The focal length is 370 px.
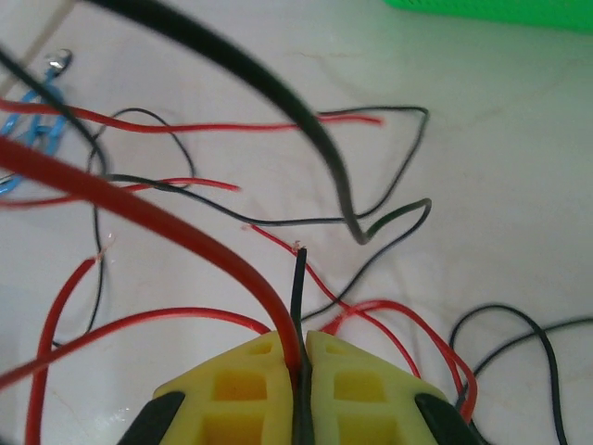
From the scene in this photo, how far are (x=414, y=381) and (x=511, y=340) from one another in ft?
0.538

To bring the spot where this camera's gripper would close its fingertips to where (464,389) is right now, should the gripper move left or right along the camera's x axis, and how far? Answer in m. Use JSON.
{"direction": "right", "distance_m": 0.090}

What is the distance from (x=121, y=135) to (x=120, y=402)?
25.7cm

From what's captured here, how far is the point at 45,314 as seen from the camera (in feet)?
1.072

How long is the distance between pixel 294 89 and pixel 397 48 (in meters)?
0.091

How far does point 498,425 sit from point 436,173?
5.91 inches

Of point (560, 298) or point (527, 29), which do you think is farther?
point (527, 29)

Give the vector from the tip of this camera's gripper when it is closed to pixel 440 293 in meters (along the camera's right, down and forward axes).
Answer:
(0.086, 0.009, 0.124)

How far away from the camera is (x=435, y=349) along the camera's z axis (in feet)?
0.682

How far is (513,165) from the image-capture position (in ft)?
0.752

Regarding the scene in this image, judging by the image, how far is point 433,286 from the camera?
0.220 m

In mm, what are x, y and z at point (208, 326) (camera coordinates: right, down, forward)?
(-62, 76, 265)

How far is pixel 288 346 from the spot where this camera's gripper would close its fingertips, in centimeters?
2.3

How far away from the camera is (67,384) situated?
29.2cm

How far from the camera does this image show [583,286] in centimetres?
19.4

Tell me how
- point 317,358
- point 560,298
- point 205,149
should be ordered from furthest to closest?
point 205,149 > point 560,298 > point 317,358

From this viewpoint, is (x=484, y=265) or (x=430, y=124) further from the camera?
(x=430, y=124)

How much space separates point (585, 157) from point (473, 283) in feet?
0.333

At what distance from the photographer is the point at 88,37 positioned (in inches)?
18.98

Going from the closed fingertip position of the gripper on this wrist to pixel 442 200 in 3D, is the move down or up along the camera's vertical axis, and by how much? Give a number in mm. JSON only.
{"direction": "up", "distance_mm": 48}

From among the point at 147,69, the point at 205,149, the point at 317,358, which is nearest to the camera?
the point at 317,358

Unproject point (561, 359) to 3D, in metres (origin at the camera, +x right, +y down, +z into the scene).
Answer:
(0.137, 0.071, 0.186)

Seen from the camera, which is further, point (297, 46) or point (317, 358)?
point (297, 46)

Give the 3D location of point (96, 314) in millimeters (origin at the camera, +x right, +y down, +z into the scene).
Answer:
(-168, 78, 307)

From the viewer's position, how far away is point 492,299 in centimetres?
20.7

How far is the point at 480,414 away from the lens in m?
0.190

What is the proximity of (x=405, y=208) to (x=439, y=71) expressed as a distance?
11.3cm
